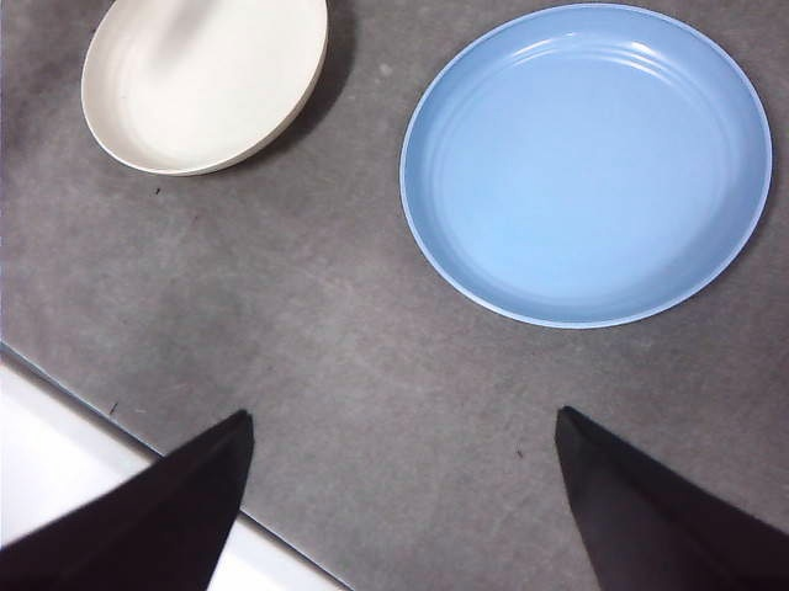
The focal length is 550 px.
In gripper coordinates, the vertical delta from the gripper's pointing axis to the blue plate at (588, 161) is 25 millimetres up.
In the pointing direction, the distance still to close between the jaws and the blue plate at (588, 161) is 240 millimetres.
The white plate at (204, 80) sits 395 millimetres from the gripper's fingertips.
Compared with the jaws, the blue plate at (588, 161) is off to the right.
